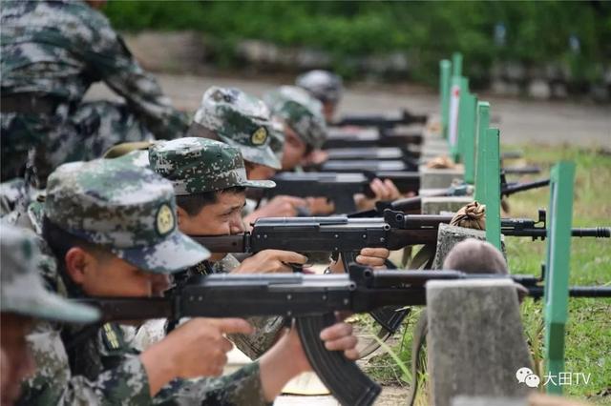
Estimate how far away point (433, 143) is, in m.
20.803
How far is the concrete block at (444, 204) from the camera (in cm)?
1065.1
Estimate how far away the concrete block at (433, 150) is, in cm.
1905.7
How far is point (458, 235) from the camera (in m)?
8.525
